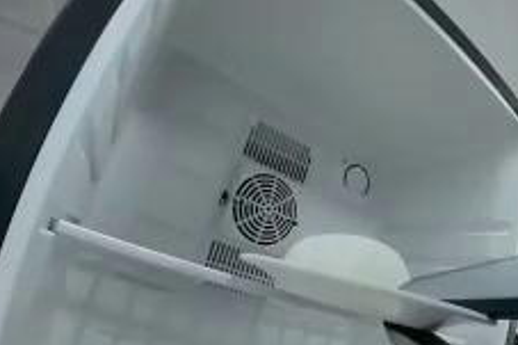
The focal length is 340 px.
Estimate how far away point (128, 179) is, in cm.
31.1
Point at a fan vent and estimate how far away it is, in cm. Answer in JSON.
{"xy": [263, 206], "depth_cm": 38.2}
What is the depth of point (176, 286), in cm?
33.5
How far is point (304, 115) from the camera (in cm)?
41.2
